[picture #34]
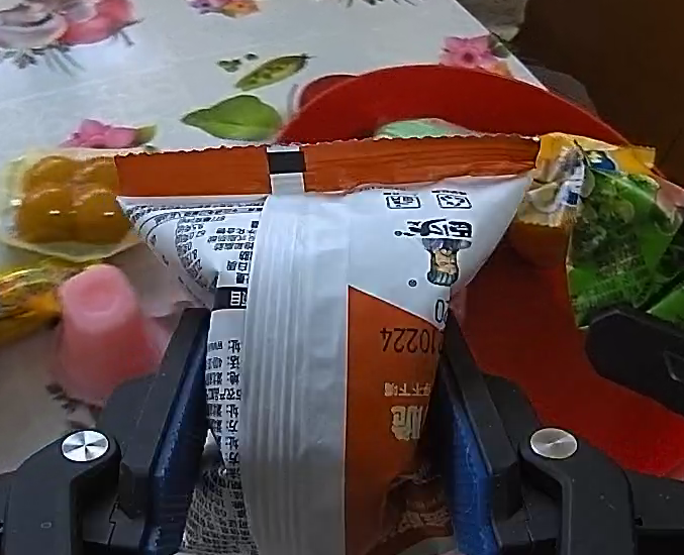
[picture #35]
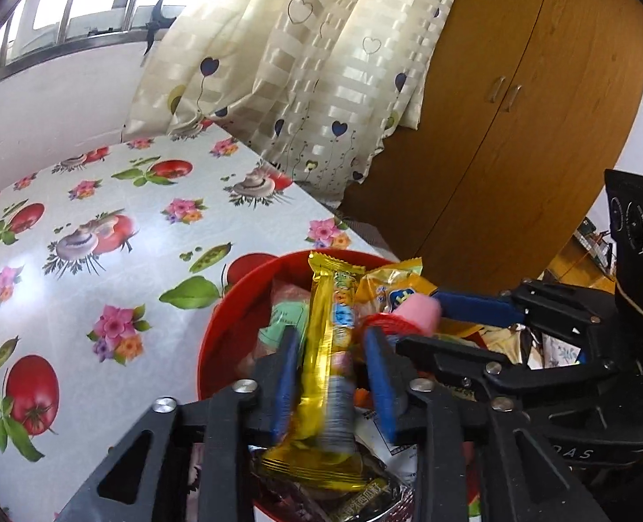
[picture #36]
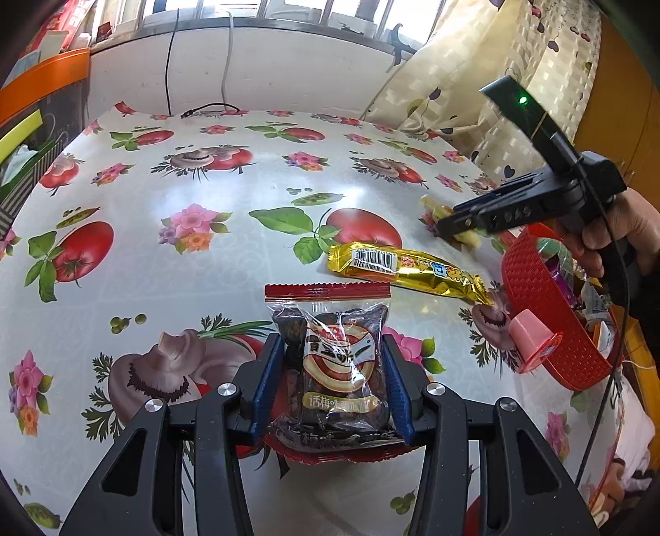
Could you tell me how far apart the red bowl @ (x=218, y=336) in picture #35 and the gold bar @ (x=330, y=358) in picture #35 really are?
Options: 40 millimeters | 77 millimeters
77 millimeters

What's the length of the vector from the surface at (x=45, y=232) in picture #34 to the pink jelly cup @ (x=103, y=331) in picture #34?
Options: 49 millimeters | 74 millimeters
74 millimeters

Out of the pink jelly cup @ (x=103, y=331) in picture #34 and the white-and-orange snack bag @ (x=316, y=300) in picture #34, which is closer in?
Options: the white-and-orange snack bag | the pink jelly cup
the white-and-orange snack bag

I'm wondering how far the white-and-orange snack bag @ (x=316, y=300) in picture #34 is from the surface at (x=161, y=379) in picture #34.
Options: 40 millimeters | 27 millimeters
27 millimeters

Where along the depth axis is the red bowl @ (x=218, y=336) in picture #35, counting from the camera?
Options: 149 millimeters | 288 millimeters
149 millimeters

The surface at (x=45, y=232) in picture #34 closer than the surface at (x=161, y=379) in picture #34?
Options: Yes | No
No

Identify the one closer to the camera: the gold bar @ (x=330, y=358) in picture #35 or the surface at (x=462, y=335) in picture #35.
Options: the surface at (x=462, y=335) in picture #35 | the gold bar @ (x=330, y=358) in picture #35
the gold bar @ (x=330, y=358) in picture #35

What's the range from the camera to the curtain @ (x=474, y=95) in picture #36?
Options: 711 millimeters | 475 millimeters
475 millimeters

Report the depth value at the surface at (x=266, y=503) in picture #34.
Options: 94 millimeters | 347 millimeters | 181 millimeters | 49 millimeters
94 millimeters

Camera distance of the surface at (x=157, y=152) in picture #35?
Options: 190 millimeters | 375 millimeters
375 millimeters

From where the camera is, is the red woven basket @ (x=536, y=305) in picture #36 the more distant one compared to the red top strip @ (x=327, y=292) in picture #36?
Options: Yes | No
Yes

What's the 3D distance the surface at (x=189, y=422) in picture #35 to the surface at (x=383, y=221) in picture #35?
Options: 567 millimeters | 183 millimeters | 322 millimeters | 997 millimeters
997 millimeters

